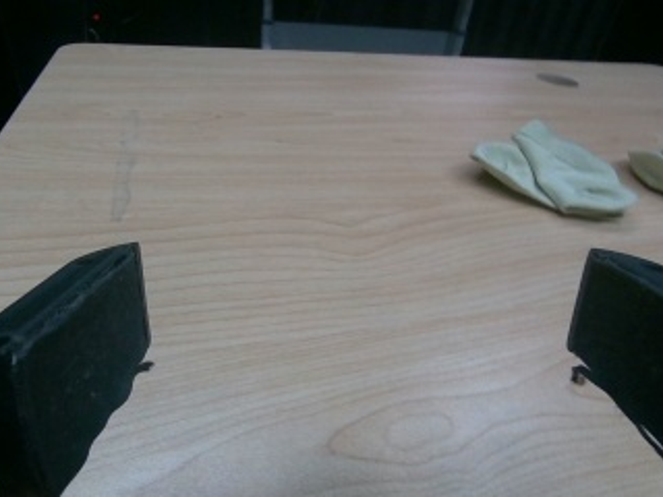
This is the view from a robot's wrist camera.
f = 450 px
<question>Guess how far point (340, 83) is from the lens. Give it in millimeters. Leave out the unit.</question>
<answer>452</answer>
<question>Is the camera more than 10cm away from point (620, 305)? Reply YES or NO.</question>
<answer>NO</answer>
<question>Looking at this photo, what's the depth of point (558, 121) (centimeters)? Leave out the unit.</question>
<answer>42.8</answer>
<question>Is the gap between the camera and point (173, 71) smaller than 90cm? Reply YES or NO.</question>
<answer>YES</answer>
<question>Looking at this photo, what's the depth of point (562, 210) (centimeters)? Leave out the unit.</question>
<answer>27.9</answer>
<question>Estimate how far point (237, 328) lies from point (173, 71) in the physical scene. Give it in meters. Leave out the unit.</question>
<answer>0.342</answer>
